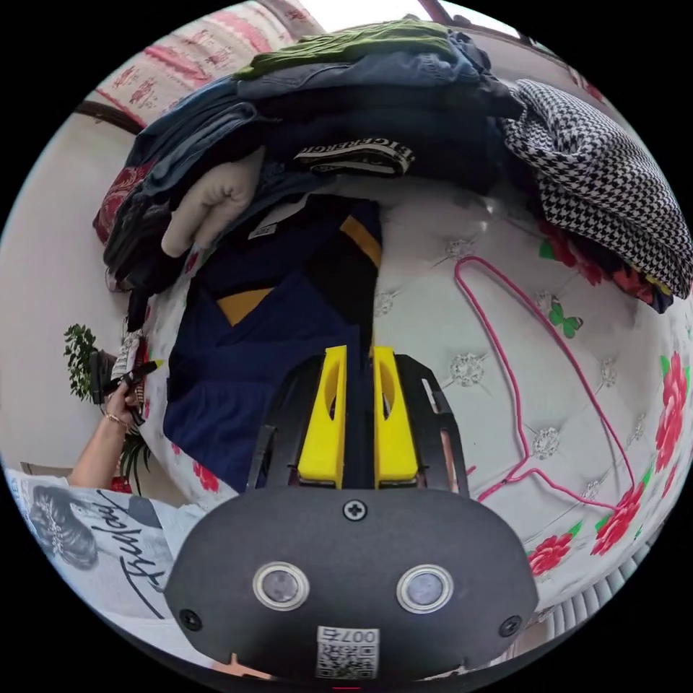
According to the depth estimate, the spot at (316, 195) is 11.6 in from the camera.
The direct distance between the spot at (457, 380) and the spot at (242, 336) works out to 12.6 in.
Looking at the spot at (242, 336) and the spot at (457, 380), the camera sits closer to the spot at (457, 380).
